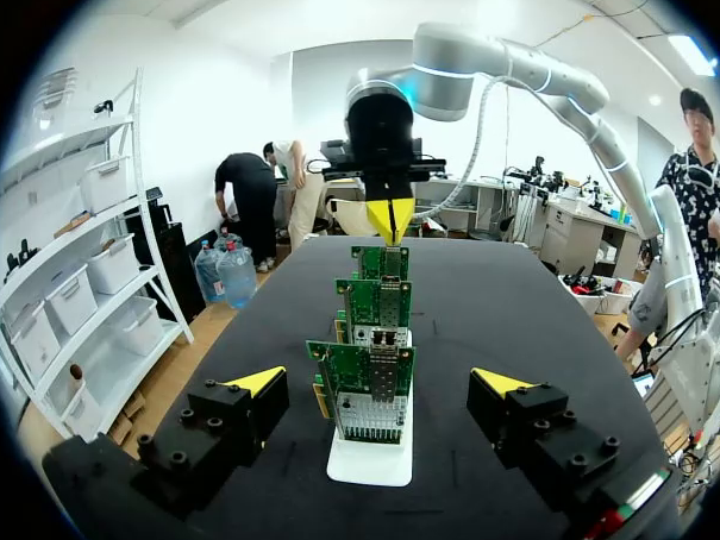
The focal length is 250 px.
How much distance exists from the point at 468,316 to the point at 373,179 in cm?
27.9

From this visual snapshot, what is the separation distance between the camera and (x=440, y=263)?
1.886ft

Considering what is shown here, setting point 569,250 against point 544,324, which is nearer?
point 544,324

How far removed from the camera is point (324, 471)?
182 millimetres

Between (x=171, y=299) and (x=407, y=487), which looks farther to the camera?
(x=171, y=299)

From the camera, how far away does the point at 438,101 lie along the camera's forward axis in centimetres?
30.9

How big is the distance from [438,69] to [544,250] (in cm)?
209.9

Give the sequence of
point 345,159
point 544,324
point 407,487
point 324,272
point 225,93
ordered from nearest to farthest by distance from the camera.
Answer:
point 407,487, point 345,159, point 544,324, point 324,272, point 225,93

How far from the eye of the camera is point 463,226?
9.179 feet

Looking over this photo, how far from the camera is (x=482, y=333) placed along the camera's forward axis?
0.349 meters

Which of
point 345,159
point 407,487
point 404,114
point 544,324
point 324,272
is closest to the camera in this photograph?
point 407,487

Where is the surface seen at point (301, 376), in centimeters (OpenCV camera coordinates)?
(-7.7, 13.7, 29.8)

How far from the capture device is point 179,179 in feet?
5.530

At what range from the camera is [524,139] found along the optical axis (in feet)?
7.411

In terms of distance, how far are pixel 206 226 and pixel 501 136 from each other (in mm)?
3417

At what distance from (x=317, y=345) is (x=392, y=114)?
8.72 inches

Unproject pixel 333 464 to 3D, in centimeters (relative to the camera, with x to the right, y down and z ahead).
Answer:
(-2.9, 18.5, 18.6)

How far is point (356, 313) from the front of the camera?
0.736 feet

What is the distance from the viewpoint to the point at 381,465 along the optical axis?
18.4 centimetres

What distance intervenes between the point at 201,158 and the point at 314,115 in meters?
1.537

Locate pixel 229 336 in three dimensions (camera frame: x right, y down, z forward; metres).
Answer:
(-0.220, 0.107, 0.367)

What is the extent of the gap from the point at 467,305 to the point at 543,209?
206.9 centimetres
